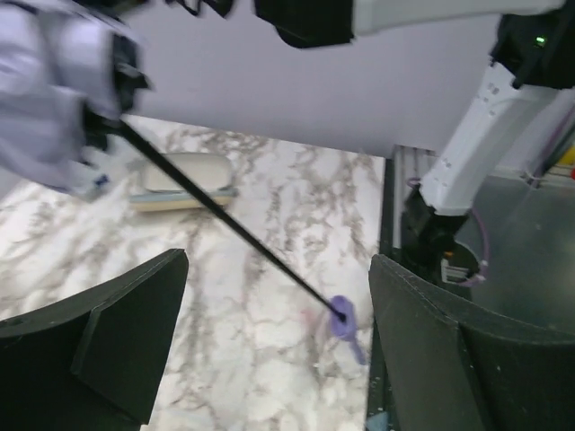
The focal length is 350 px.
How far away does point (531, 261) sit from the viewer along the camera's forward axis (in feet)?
2.030

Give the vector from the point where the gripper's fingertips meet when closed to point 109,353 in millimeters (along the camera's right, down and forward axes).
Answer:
(-39, 14, -63)

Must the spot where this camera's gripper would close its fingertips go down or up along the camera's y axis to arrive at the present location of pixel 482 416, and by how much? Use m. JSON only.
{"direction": "down", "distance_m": 0.019}

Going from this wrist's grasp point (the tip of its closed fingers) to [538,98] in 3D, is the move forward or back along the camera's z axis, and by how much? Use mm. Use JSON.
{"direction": "forward", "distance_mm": 208}

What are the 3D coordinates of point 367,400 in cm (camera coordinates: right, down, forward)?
(10.2, 24.0, 46.3)

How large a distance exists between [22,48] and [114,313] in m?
0.116

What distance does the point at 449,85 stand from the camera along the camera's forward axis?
2.260ft

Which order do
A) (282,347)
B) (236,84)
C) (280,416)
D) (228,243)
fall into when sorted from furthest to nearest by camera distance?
(236,84)
(228,243)
(282,347)
(280,416)

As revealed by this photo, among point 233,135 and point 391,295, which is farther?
point 233,135

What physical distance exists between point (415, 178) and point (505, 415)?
0.745 meters

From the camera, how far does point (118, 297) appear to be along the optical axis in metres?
0.093

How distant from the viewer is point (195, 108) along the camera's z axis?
851mm

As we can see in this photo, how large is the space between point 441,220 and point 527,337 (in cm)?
46.0

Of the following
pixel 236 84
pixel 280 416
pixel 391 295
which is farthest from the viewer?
pixel 236 84

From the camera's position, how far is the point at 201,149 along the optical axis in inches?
31.16

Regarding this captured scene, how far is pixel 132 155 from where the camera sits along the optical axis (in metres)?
0.734

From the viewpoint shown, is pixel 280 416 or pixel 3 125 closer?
pixel 3 125

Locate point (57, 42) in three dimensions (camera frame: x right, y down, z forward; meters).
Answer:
(-0.094, -0.072, 0.141)

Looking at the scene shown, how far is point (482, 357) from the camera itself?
0.204ft

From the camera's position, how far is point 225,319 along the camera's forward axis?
0.530m

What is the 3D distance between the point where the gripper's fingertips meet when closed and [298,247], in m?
0.476

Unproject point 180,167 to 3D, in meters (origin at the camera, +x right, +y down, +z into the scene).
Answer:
(-0.227, -0.108, 0.726)

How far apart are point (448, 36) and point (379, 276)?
65.3 cm

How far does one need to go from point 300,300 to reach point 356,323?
0.303ft

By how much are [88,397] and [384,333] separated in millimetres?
91

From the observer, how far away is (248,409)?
0.451 metres
